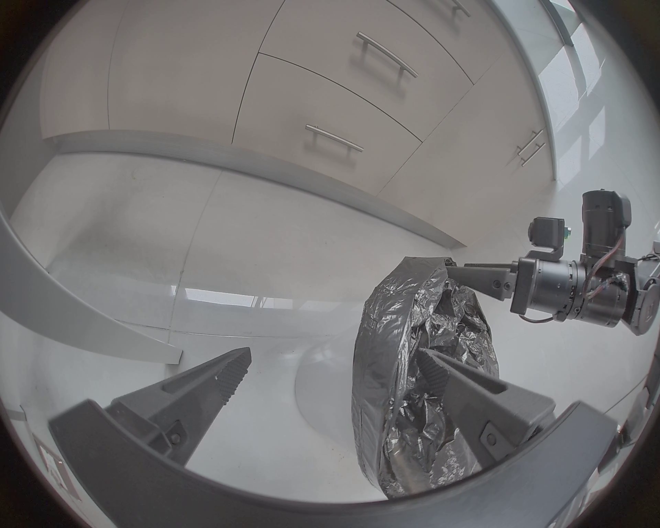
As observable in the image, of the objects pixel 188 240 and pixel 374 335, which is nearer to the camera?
pixel 374 335

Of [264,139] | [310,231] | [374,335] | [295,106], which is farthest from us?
[310,231]

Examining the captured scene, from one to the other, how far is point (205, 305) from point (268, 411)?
211mm

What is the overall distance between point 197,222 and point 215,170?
0.714ft

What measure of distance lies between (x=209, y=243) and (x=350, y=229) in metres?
0.424

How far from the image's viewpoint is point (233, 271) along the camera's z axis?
330 mm

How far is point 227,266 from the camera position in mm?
328

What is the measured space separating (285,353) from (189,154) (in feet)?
1.936

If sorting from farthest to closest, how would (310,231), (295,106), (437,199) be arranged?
1. (437,199)
2. (310,231)
3. (295,106)

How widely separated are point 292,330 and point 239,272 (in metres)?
0.156

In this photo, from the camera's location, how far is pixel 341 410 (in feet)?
0.906

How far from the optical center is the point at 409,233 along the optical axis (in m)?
0.818

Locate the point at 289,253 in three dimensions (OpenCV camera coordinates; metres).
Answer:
(-0.097, -0.025, 0.420)

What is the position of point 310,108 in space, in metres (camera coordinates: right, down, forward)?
(-0.044, -0.347, 0.315)

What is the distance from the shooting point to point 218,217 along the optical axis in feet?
1.219

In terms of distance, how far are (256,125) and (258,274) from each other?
344 mm

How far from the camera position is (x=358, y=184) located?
20.53 inches

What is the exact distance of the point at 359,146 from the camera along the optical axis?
0.398m

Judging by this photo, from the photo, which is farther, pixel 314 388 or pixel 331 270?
pixel 331 270

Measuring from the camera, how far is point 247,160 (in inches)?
17.44

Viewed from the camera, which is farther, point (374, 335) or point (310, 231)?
point (310, 231)

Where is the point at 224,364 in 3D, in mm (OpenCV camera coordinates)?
(-49, 46, 68)

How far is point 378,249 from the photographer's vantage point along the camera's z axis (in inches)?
24.10
